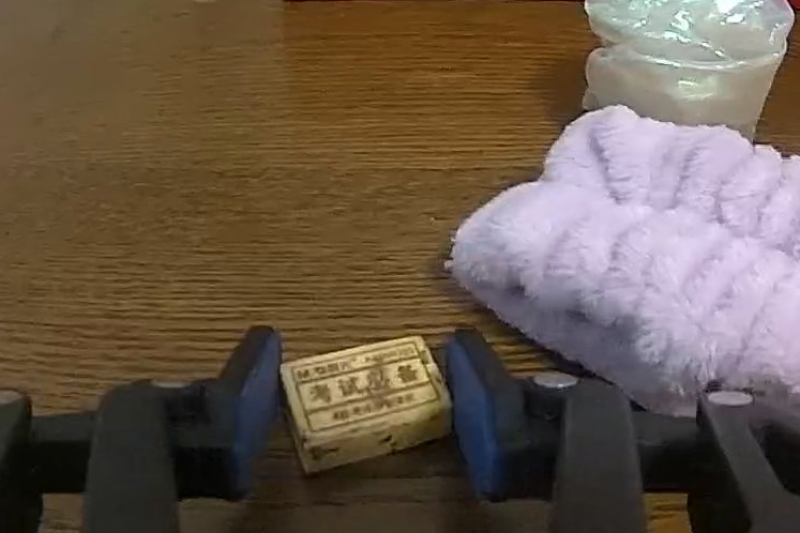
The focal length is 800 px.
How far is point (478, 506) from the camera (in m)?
0.146
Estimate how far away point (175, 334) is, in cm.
18.5
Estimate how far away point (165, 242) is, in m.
0.211
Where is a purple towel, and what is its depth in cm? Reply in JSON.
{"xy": [705, 265], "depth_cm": 13.4}
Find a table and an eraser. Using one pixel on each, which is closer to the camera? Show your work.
Table: pixel (72, 122), depth ≈ 25.8 cm
Eraser: pixel (367, 405), depth ≈ 14.3 cm
Comparison: 14.3 < 25.8
Closer: eraser
